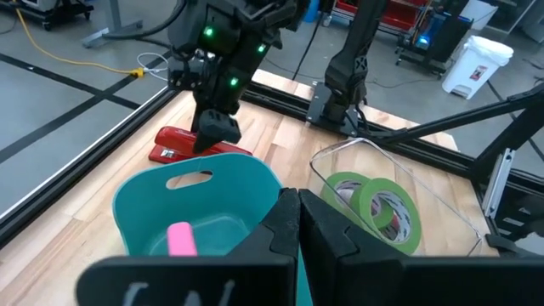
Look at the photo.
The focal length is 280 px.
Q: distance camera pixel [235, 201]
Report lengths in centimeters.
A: 40.8 centimeters
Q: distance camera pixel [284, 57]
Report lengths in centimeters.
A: 301.4 centimeters
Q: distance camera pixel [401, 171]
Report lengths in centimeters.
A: 62.3 centimeters
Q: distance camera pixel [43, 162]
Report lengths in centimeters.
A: 139.8 centimeters
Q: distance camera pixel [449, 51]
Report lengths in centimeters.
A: 355.8 centimeters
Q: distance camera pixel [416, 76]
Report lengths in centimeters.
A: 344.7 centimeters
